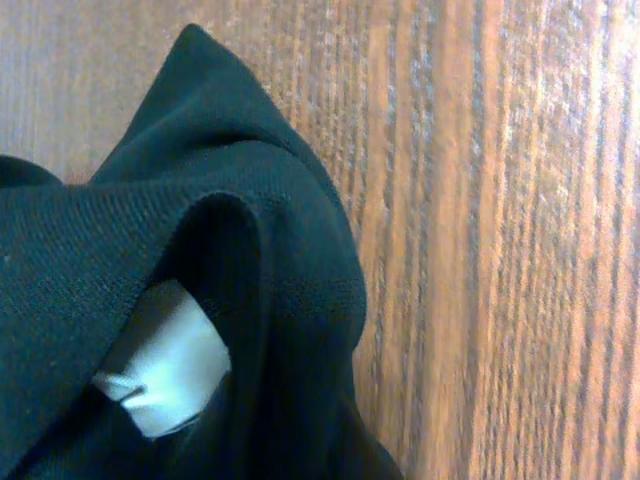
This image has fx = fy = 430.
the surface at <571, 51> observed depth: 3.4 in.
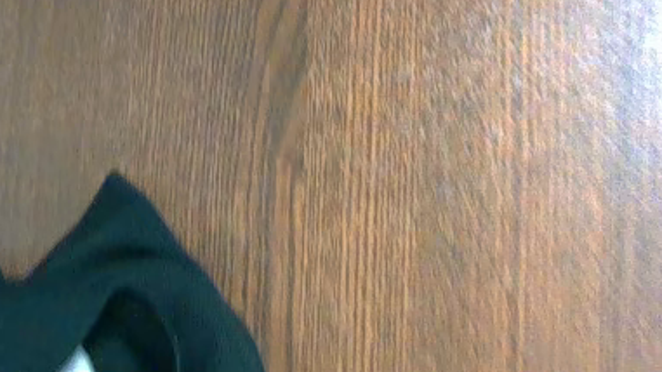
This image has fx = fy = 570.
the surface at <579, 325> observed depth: 7.0 in.
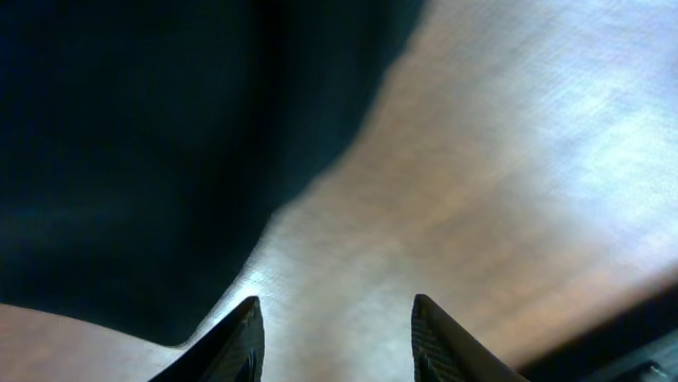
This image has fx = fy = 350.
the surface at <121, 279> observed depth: 4.9 in.
